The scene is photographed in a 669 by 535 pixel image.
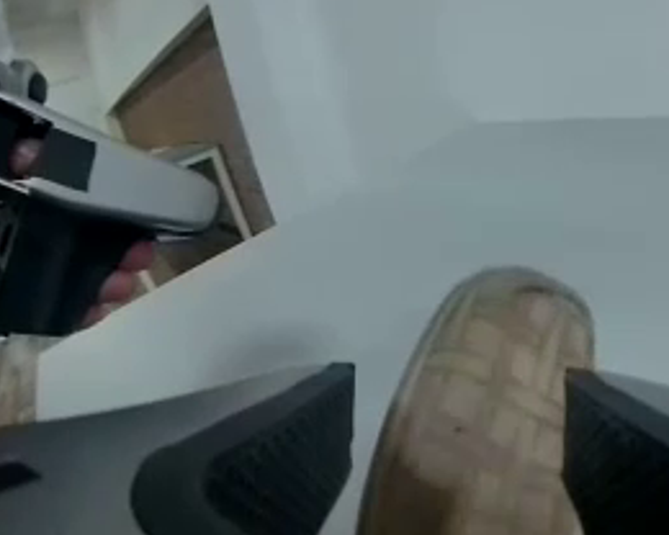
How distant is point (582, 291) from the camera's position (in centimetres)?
29.7

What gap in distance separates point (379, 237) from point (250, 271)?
0.185 m

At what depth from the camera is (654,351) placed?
0.217m

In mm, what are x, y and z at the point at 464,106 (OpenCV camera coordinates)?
(345, -437, 958)

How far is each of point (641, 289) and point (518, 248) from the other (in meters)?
0.145

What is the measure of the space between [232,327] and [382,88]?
38.93 inches

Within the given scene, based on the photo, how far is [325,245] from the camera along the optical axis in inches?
22.19

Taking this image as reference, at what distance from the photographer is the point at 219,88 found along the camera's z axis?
86.81 inches

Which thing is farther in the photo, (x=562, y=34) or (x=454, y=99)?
(x=454, y=99)

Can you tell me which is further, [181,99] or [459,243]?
[181,99]

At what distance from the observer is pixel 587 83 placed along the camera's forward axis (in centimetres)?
65.8

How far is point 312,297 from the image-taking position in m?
0.452

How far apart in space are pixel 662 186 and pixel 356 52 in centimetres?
106.8

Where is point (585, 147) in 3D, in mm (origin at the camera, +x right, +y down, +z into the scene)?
(439, -202, 568)

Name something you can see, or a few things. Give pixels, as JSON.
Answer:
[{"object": "tan woven glasses case", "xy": [479, 500]}]

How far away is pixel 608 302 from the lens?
0.899 ft

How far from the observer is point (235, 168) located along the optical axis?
2557mm

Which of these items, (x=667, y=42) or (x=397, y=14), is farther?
(x=397, y=14)
